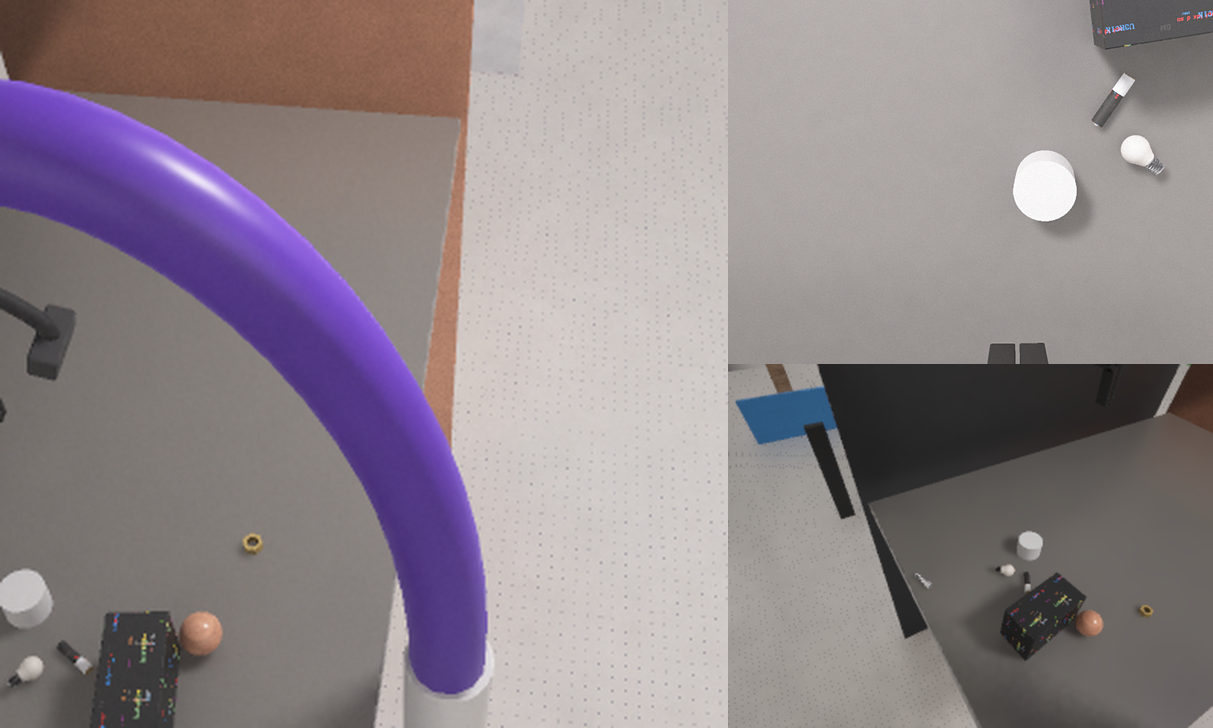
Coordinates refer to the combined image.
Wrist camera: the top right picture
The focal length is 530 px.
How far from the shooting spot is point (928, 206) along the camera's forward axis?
0.460 m

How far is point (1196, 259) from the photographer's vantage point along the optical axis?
0.440 metres

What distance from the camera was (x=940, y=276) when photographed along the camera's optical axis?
47.8 cm

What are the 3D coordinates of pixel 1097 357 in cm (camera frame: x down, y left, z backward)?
(16.2, -11.7, -48.1)

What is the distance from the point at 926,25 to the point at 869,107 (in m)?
0.082

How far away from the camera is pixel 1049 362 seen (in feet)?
1.603

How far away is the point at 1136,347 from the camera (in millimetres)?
472

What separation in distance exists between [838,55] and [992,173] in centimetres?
15.7

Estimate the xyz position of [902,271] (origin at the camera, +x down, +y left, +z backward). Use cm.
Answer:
(8.1, 6.1, -48.2)

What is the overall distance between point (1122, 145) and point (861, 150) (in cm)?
21.6

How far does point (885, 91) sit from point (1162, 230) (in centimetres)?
25.8

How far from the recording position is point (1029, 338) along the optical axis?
48.4 centimetres

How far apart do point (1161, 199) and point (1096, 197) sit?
0.176 ft

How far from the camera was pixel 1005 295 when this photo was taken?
0.475 meters

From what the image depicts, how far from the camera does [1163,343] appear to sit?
18.40 inches

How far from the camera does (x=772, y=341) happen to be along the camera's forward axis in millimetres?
523

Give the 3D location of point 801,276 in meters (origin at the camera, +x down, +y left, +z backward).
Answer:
(0.087, 0.156, -0.498)
